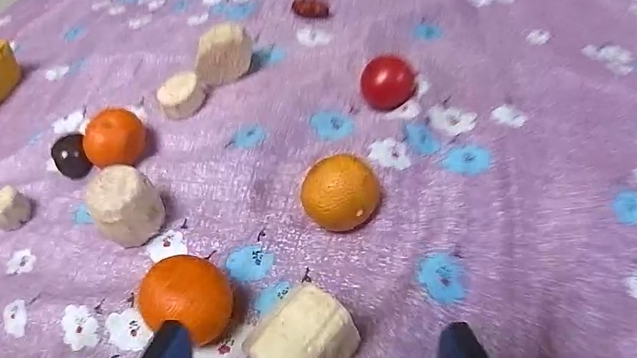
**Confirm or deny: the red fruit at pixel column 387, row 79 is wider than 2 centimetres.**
Yes

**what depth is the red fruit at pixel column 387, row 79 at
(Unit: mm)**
The camera is 220 millimetres from the red fruit at pixel column 387, row 79.

